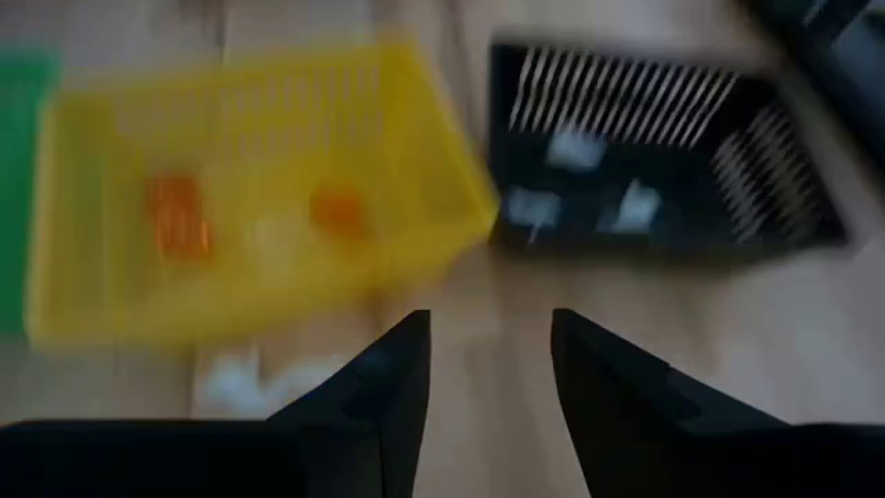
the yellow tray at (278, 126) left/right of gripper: left
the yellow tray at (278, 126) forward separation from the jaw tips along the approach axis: 135mm
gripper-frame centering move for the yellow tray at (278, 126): 94mm left / 35mm up
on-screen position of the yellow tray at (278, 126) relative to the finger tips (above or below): above
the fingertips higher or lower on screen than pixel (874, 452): higher
